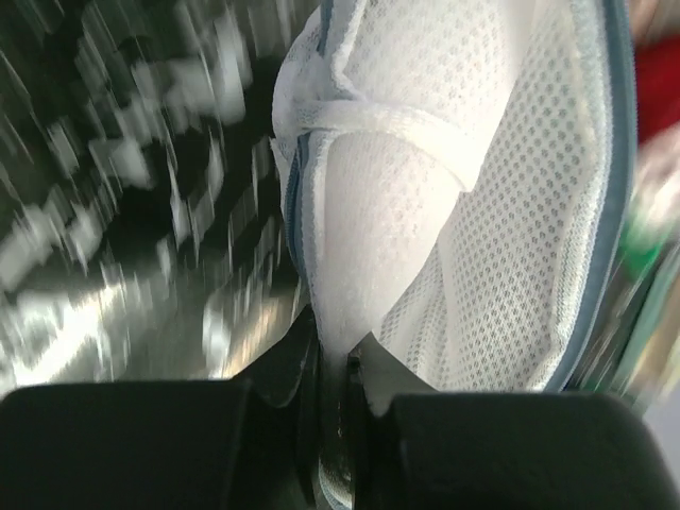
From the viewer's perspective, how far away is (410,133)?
14.3cm

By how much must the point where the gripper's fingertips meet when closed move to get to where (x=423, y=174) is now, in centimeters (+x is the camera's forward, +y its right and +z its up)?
(-0.1, 3.1, 4.9)

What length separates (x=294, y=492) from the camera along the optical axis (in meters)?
0.076

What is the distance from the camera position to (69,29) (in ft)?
0.532

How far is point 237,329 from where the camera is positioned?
23.7cm

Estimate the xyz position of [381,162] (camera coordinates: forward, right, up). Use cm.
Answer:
(13.8, 1.3, 3.2)

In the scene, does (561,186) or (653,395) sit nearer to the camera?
(561,186)

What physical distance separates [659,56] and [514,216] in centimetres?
19.5

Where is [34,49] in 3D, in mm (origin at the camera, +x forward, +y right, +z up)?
(158, -118, 81)

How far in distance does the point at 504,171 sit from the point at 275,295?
0.142 meters

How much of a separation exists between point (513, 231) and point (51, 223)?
0.209 metres

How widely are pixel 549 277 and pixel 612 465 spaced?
18.8cm

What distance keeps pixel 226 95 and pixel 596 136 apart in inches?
6.99

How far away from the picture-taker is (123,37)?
0.173 m

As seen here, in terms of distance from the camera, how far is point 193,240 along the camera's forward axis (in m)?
0.210

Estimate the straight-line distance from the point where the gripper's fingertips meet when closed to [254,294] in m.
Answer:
0.101

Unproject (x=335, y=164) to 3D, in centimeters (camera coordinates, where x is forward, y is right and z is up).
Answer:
(13.0, -0.2, 3.0)

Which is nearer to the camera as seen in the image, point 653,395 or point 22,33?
point 22,33

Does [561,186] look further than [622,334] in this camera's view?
No

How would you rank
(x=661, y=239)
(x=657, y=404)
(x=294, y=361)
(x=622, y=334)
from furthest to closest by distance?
(x=657, y=404)
(x=622, y=334)
(x=661, y=239)
(x=294, y=361)

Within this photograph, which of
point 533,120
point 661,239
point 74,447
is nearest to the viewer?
point 74,447

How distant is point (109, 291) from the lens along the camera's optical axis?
0.633 feet

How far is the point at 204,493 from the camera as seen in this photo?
0.035 meters

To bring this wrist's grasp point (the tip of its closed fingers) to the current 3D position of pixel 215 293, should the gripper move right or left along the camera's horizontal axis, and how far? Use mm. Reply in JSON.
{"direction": "left", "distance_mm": 67}

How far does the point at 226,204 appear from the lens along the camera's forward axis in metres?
0.216

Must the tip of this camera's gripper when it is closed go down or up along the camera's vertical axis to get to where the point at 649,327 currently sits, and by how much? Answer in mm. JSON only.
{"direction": "down", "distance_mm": 86}

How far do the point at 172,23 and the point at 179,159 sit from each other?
2.33 inches
